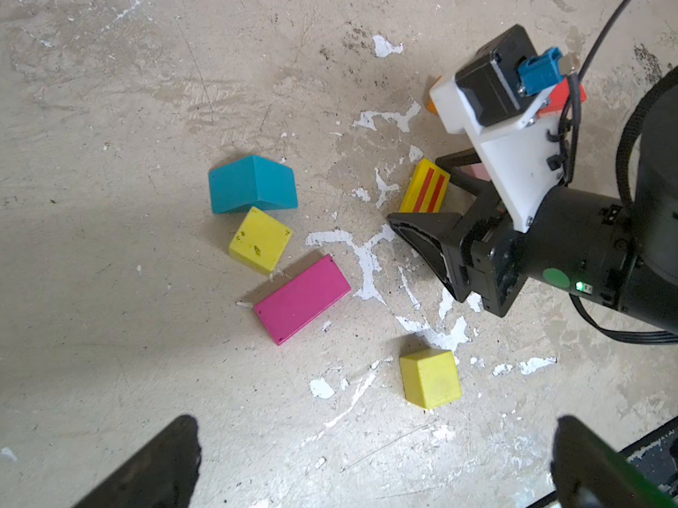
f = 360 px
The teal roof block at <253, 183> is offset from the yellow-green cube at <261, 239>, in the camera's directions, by 0.8 cm left, 3.4 cm up and 0.8 cm forward.
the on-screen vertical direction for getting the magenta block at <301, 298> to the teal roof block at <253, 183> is up
